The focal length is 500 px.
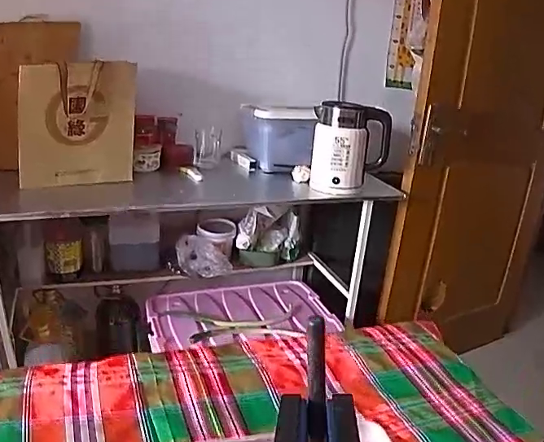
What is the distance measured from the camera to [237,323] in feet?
4.601

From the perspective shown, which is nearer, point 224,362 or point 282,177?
point 224,362

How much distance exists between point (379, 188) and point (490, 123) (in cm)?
46.7

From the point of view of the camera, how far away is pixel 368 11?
1.658 metres

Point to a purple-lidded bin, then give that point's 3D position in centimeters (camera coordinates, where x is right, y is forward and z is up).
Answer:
[237, 308], at (-10.6, 149.1, -26.1)

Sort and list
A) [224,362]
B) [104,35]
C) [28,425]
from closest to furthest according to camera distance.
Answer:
1. [28,425]
2. [224,362]
3. [104,35]

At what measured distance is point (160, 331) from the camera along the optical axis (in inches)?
53.09

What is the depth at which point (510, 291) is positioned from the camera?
192.4cm

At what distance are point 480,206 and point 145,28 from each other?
124.2 centimetres

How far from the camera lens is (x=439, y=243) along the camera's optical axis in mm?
1580

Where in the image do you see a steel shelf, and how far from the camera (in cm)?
(180, 193), 125.2 cm

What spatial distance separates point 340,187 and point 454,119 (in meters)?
0.429

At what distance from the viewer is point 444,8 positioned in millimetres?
1250

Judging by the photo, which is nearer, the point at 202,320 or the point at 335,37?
the point at 202,320

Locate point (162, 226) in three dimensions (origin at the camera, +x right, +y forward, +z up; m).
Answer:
(-0.350, 1.577, -0.014)

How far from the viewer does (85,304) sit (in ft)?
5.107

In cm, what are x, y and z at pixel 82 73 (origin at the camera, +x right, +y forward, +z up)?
(-47.4, 115.2, 37.4)

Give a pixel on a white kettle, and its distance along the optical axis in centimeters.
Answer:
(345, 149), 129.1 centimeters

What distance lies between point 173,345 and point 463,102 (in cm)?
109.0

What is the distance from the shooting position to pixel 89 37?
1.372 meters
